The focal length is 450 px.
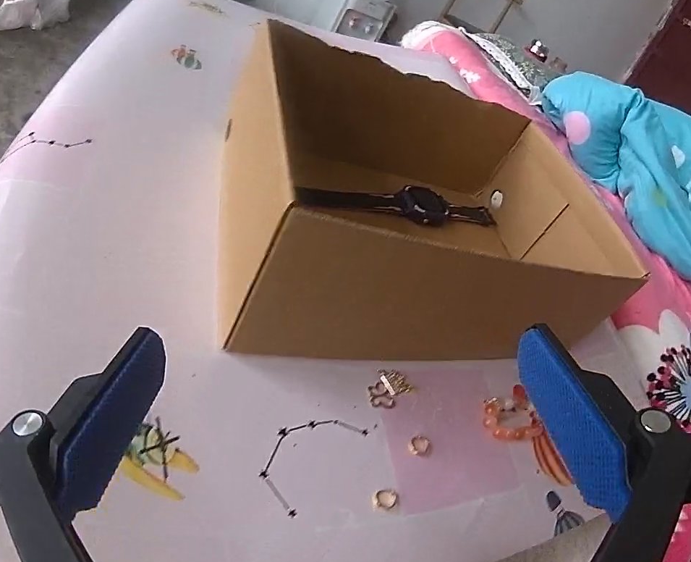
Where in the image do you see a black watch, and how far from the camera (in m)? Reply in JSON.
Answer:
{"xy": [416, 205], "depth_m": 0.400}

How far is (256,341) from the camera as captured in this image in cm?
24.2

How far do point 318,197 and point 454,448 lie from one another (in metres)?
0.22

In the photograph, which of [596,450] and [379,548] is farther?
[379,548]

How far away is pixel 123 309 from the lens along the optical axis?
0.23m

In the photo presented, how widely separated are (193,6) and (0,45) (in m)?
1.00

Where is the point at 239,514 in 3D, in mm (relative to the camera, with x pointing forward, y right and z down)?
(190, -50, 115)

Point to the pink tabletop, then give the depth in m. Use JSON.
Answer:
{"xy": [51, 256], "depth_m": 0.220}

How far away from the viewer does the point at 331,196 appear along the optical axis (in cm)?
37.0

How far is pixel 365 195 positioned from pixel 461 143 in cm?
12.5

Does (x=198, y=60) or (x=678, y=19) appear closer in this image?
(x=198, y=60)

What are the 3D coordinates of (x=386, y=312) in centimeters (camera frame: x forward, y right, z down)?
(23.8, 2.2, 1.7)

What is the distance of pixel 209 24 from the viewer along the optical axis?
0.51 m

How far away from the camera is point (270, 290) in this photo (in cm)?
20.8

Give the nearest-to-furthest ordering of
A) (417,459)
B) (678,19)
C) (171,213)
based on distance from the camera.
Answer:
(417,459), (171,213), (678,19)

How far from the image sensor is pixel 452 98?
38.5cm

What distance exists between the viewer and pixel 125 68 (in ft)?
1.19

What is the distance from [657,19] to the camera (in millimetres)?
2199

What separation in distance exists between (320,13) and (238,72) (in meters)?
1.75
